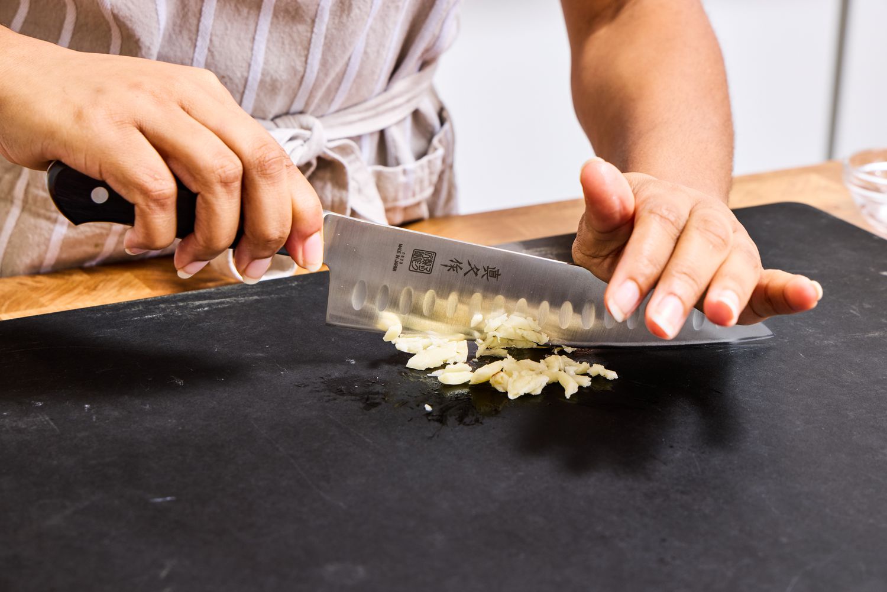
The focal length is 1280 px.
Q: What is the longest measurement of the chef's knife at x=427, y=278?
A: Approx. 31.1 cm
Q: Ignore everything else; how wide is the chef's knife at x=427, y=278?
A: Approx. 3.9 cm
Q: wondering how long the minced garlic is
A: Approx. 9.8 cm
